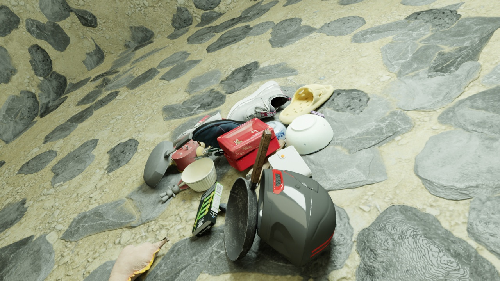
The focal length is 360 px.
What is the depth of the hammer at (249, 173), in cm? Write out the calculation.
Edge pixels: (285, 141), (219, 208)
Actual size across the view ≈ 28.5 cm
Apparent size = sqrt((285 - 219)^2 + (208 - 141)^2) = 94 px
Depth = focal length * actual size / apparent size = 360 * 28.5 / 94 = 109.1 cm
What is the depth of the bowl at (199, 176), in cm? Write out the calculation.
Edge pixels: (181, 175), (216, 175)
Actual size across the view ≈ 11.6 cm
Apparent size = 216 - 181 = 35 px
Depth = focal length * actual size / apparent size = 360 * 11.6 / 35 = 119.3 cm
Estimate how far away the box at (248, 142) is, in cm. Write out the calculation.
Edge pixels: (224, 156), (273, 129)
Actual size across the view ≈ 17.4 cm
Apparent size = sqrt((273 - 224)^2 + (156 - 129)^2) = 56 px
Depth = focal length * actual size / apparent size = 360 * 17.4 / 56 = 111.9 cm
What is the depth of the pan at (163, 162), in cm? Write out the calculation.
Edge pixels: (190, 132), (150, 186)
Actual size across the view ≈ 23.1 cm
Apparent size = sqrt((190 - 150)^2 + (186 - 132)^2) = 67 px
Depth = focal length * actual size / apparent size = 360 * 23.1 / 67 = 124.1 cm
